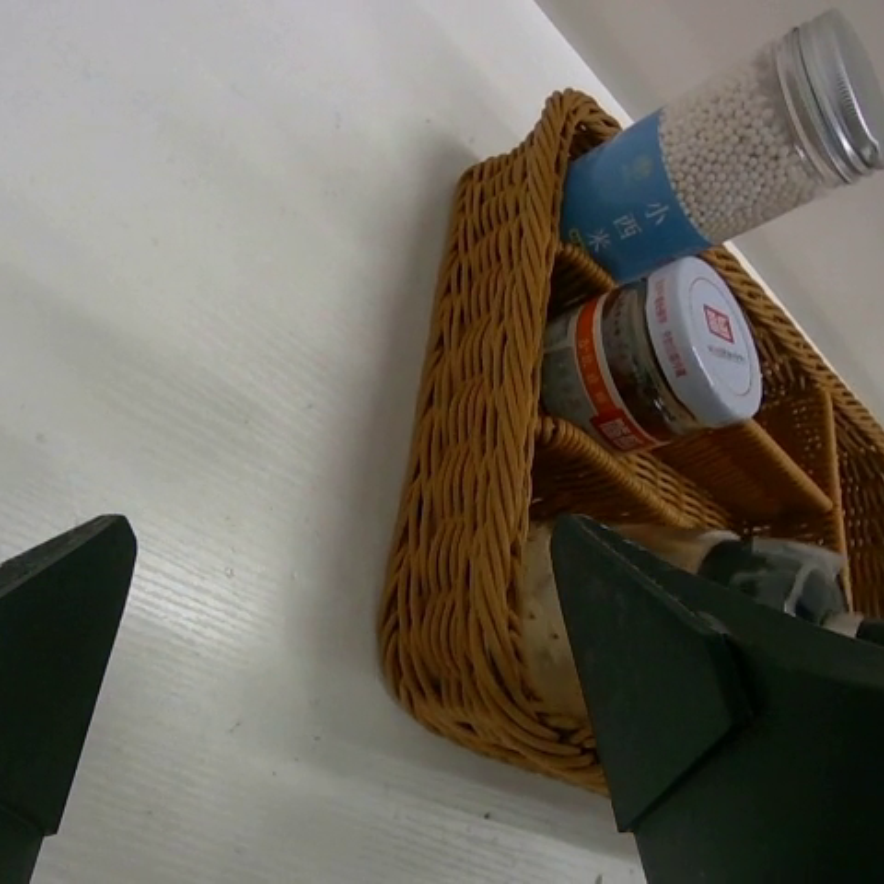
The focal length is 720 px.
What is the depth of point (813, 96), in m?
0.232
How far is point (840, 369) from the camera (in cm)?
72.0
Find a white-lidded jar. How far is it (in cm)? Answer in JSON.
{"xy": [652, 363], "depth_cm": 24.2}
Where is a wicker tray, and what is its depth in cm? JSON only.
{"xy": [811, 470], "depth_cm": 42.5}
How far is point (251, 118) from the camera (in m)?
0.280
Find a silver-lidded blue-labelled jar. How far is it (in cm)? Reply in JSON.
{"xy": [783, 129], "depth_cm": 24.2}
